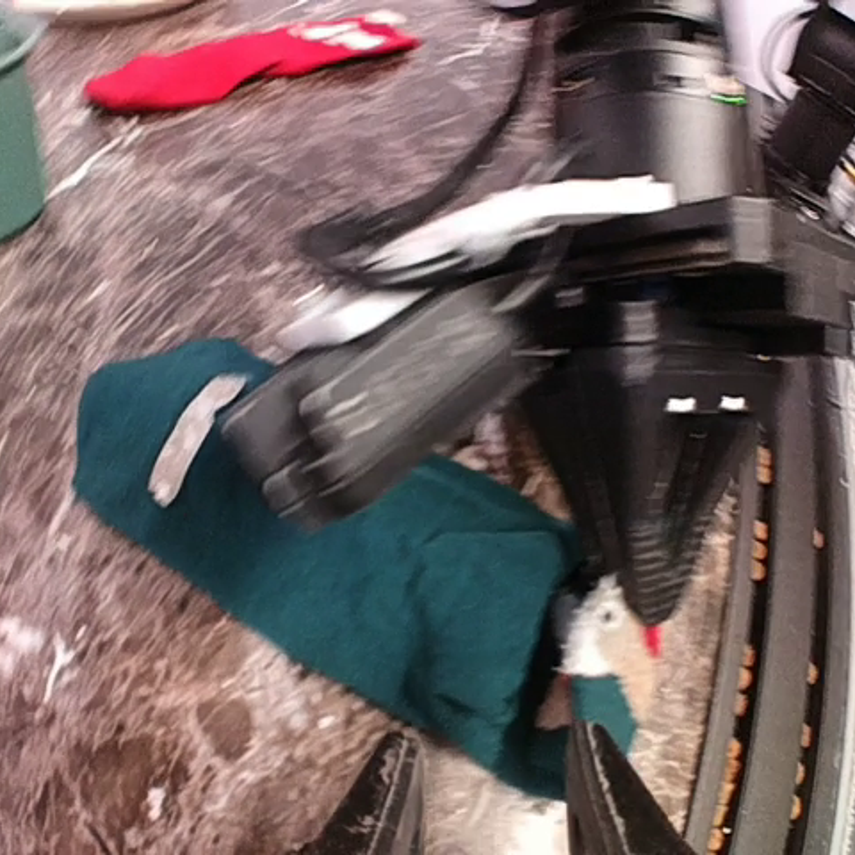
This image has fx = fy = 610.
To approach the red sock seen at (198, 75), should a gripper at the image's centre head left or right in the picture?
left

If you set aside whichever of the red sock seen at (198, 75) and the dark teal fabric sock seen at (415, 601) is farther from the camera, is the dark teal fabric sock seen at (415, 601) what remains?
yes

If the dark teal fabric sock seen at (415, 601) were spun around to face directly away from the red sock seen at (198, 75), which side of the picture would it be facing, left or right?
right

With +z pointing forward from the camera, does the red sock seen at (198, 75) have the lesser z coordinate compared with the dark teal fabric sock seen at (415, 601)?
no

